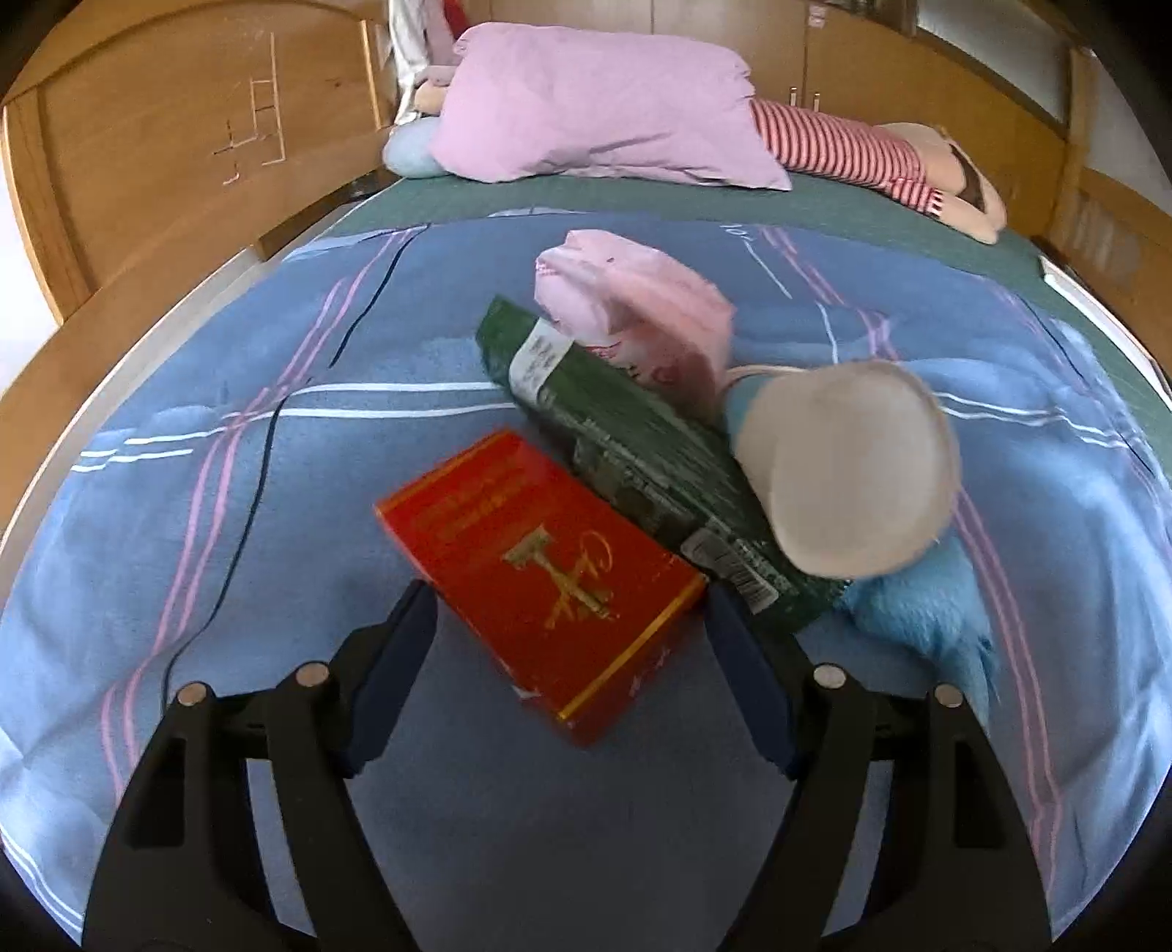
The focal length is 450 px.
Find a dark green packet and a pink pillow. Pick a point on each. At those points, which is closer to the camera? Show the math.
Dark green packet: pixel (646, 454), depth ≈ 11.8 cm
Pink pillow: pixel (599, 110), depth ≈ 44.7 cm
Depths: 11.8 < 44.7
Closer to the camera: dark green packet
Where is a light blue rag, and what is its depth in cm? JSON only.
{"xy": [932, 614], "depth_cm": 9.8}
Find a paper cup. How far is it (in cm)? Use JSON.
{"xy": [850, 477], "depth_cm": 8.6}
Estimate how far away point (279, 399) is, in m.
0.206
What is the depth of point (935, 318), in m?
0.251
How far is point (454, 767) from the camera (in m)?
0.102
